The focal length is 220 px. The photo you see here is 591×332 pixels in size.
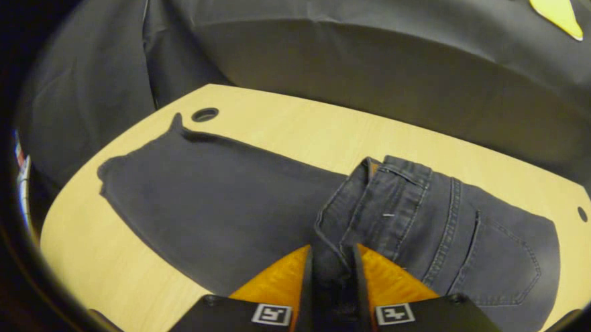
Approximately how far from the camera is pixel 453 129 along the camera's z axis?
328 mm

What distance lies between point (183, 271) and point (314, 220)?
0.139 metres

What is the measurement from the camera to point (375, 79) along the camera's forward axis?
0.335 metres

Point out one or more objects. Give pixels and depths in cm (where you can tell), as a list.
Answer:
- cuffs [130,172]
- waist [398,209]
- jeans [224,209]: 21.1 cm

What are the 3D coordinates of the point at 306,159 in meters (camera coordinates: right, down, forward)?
(0.014, -0.010, 0.292)

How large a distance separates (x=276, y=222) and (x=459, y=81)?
0.367 meters

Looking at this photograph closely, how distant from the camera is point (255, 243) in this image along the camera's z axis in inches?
6.95

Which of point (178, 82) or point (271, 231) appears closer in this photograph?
point (271, 231)

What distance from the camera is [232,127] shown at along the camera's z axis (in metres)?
0.360

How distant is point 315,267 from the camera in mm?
126

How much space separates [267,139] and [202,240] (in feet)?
0.662

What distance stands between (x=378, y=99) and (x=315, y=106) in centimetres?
12.4

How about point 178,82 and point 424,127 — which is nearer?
point 424,127

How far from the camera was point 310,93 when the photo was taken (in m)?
0.415

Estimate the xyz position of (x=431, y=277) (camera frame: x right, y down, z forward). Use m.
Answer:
(0.096, 0.097, 0.116)

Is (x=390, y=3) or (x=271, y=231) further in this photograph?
(x=390, y=3)

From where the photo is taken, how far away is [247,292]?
0.083 m

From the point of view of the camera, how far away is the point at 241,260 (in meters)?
0.162
